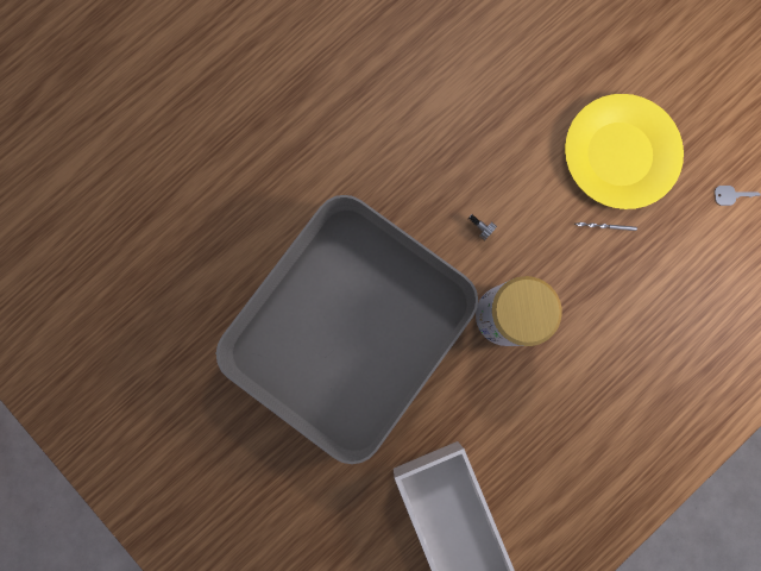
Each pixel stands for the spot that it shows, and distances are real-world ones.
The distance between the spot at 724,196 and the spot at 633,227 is 126 mm.
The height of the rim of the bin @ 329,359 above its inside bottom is 66 mm.
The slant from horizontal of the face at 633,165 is 0 deg.
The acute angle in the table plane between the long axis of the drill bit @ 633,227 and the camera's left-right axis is 5 deg.
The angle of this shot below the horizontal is 84 deg.
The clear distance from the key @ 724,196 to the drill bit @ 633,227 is 108 mm.
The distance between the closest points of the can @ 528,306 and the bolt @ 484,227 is 58 mm.
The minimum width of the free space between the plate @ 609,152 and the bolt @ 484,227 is 113 mm.
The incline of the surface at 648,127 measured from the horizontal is 25 deg.
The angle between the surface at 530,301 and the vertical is 90 deg.
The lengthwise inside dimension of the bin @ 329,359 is 243 mm.
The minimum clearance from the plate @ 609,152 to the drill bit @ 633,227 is 21 mm.
